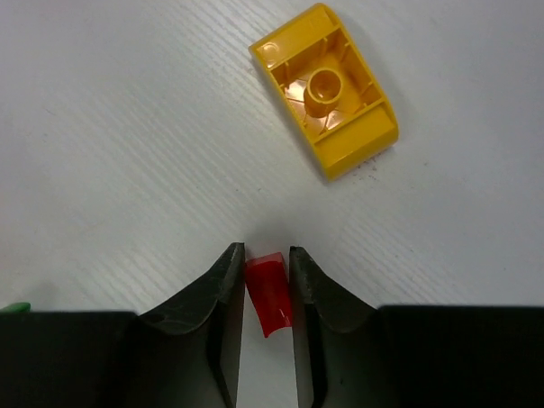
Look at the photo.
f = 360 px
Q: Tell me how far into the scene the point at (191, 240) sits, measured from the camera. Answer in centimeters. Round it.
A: 15 centimeters
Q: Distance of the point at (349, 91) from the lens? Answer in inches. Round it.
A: 5 inches
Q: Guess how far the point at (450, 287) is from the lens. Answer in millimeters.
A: 150 millimeters
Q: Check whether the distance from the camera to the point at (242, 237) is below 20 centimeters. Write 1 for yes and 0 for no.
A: 1
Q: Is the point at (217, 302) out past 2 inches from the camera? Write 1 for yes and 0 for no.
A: 1
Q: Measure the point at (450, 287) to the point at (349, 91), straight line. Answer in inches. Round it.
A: 4 inches
